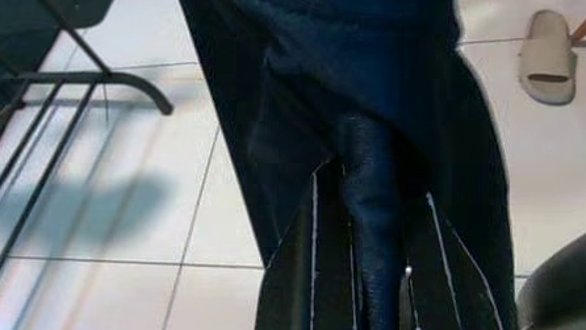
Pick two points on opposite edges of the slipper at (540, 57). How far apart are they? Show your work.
Real size ≈ 10.5 cm
Endpoints: (519, 57), (574, 57)
Size in pixels = 574 - 519 = 55 px
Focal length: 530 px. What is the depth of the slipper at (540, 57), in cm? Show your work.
Distance from the camera = focal length * real size / size in pixels = 530 * 10.5 / 55 = 101.2 cm
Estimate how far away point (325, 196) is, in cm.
7.9
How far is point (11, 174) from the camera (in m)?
1.17
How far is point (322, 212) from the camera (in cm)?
7.7
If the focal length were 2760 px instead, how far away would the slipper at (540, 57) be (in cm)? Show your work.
Distance from the camera = focal length * real size / size in pixels = 2760 * 10.5 / 55 = 526.9 cm
